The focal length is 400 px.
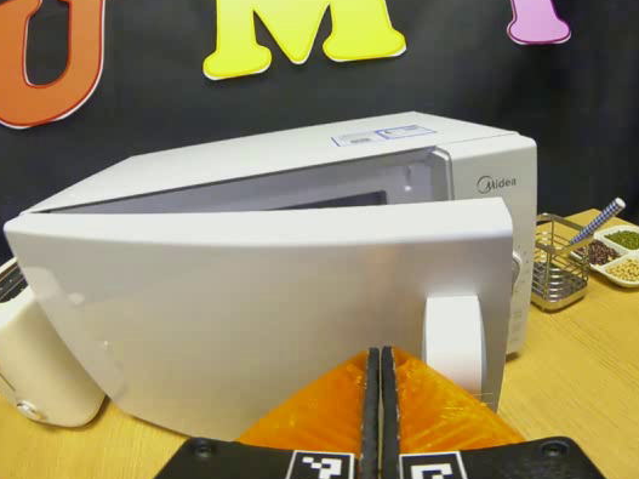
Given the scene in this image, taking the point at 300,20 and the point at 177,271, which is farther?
the point at 300,20

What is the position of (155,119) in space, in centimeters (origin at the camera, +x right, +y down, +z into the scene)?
(-27.6, -20.6, 56.6)

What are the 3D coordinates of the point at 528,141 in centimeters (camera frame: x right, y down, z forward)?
(14.7, -7.7, 23.8)

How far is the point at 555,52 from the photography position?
0.584 m

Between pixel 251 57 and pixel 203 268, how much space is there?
53.2 cm

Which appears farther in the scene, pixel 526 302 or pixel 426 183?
pixel 526 302

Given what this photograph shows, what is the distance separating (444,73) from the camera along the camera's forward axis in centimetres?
59.8

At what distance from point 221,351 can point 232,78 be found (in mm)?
530

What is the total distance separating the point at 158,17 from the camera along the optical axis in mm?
506

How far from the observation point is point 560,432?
0.239 m

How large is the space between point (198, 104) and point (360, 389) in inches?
22.96

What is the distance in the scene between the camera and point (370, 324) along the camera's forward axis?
6.26 inches

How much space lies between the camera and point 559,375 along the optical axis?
30.1 cm

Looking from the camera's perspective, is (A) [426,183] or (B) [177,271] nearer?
(B) [177,271]

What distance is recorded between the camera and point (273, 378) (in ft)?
0.641

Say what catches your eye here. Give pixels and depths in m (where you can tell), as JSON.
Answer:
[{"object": "cream toaster", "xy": [26, 352]}, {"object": "white box-shaped microwave oven", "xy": [298, 164], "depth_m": 0.255}, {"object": "white handle", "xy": [456, 346], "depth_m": 0.129}]

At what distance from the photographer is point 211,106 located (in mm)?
580

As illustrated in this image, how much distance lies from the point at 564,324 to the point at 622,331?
7.1cm
